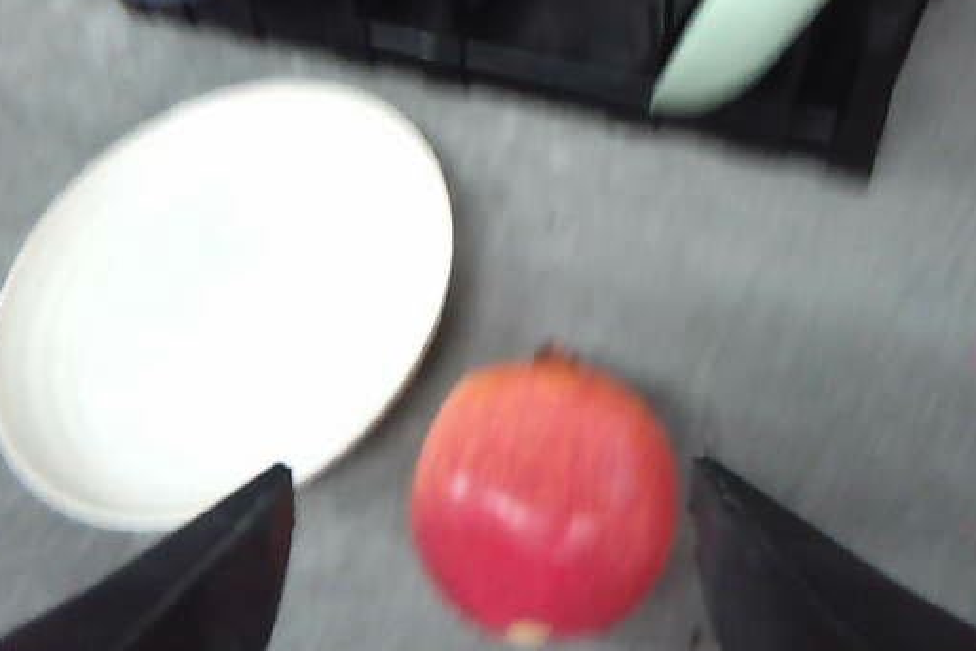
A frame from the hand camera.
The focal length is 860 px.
Width-wise, the pomegranate comes in at 73 millimetres.
The image puts the white plate at a depth of 371 millimetres.
Straight-line distance, the pomegranate at pixel (547, 496) to the white plate at pixel (225, 297): 206 millimetres.
